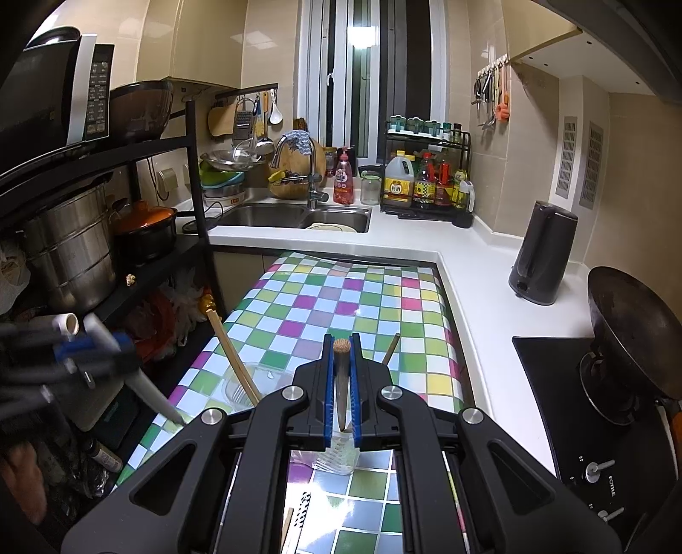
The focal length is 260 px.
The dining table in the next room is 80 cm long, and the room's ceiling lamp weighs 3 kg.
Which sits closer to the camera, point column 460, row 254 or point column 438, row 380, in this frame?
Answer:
point column 438, row 380
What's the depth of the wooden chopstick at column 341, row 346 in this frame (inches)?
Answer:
4 in
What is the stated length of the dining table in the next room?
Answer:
80 cm
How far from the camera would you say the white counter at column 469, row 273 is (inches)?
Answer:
26 in
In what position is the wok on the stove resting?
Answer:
Tilted on its side
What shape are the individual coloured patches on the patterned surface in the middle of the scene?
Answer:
The coloured patches are square.
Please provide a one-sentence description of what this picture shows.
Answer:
A gripper holds a slender wooden item above a work surface in a domestic kitchen, with a sink, shelving, bottles and a stove in view.
